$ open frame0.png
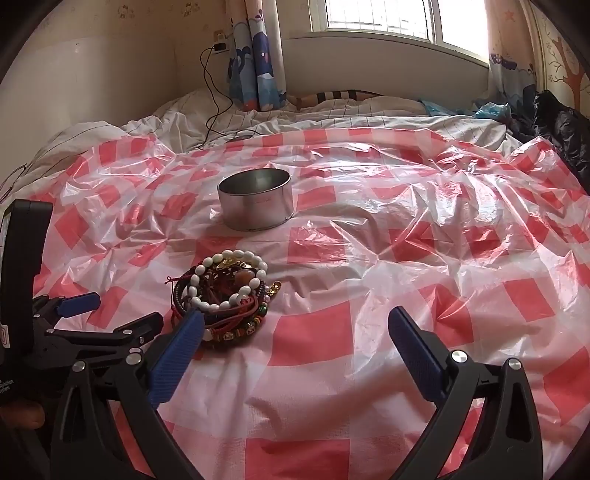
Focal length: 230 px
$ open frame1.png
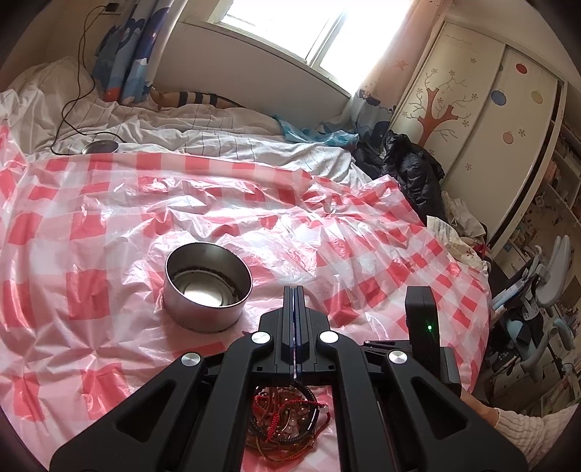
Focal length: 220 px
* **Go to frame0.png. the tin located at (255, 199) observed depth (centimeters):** 25
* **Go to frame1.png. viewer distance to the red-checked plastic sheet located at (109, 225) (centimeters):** 23
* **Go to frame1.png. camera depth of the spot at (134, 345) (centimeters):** 16
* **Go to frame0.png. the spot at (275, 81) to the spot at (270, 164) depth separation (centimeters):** 37
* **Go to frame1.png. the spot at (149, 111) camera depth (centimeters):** 57
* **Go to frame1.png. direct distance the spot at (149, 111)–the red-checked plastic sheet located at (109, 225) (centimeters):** 59
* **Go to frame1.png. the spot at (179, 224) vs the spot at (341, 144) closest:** spot at (179, 224)
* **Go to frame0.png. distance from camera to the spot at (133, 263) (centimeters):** 25
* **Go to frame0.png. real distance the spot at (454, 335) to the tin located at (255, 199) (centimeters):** 24
